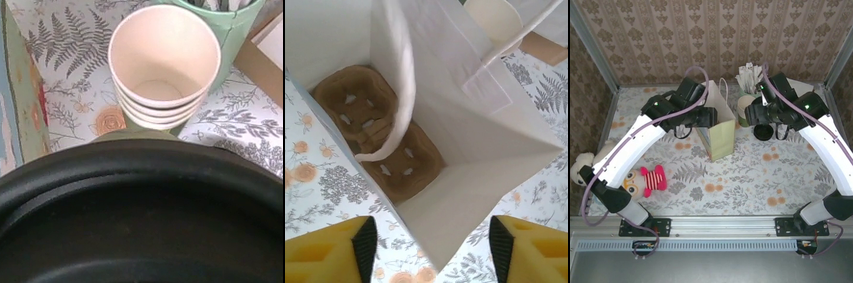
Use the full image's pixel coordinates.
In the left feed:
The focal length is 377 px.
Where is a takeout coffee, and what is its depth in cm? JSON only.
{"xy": [161, 60], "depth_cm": 34.8}
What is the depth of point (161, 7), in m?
0.305
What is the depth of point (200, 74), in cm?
31.8
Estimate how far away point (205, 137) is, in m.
0.445
